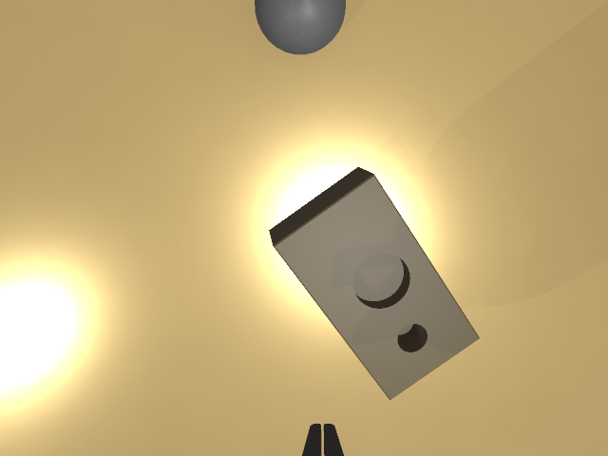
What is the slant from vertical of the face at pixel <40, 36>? approximately 90 deg
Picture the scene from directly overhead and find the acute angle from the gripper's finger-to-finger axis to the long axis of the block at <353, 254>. approximately 57 deg
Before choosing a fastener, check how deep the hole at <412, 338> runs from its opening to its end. approximately 0.014 meters
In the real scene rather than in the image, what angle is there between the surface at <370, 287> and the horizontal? approximately 0 deg
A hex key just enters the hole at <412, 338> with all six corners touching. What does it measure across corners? approximately 0.011 meters
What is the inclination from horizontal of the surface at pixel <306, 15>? approximately 23 deg
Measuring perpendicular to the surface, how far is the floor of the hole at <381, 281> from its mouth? approximately 0.007 meters
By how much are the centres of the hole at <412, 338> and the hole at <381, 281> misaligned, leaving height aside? approximately 0.026 meters
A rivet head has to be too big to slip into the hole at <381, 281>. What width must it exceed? approximately 0.021 meters
